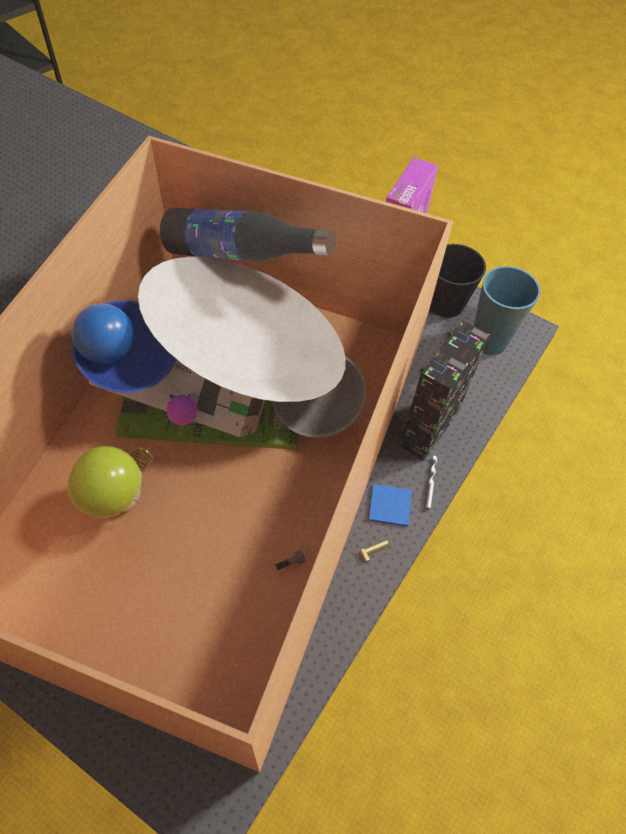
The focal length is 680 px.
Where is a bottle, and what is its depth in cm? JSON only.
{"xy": [239, 235], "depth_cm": 82.9}
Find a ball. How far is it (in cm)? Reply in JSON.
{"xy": [182, 410], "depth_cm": 78.2}
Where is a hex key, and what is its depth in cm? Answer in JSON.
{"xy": [372, 549], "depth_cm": 80.9}
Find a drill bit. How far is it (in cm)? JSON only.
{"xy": [430, 485], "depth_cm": 85.7}
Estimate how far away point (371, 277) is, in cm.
92.1
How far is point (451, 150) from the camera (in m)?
2.38
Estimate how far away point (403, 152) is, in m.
2.36
